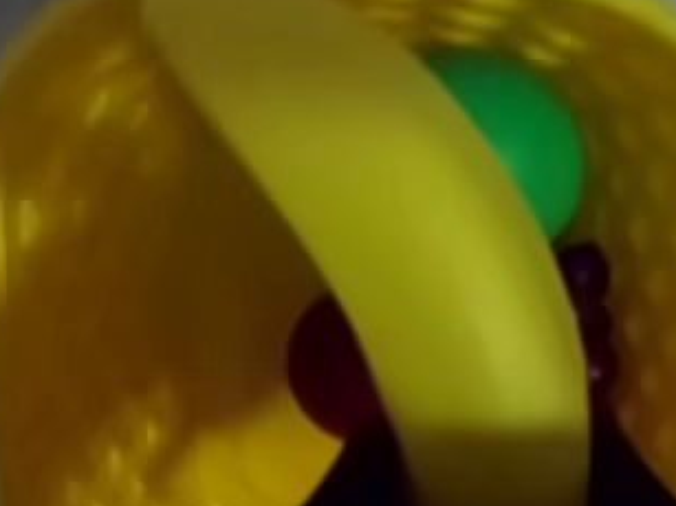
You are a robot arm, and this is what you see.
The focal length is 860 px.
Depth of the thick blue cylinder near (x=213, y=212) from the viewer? thick blue cylinder not found
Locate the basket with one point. (x=56, y=218)
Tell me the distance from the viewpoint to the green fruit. 22.4 cm
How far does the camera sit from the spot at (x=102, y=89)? 19.8 cm
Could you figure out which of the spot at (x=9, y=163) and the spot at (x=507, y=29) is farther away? the spot at (x=507, y=29)
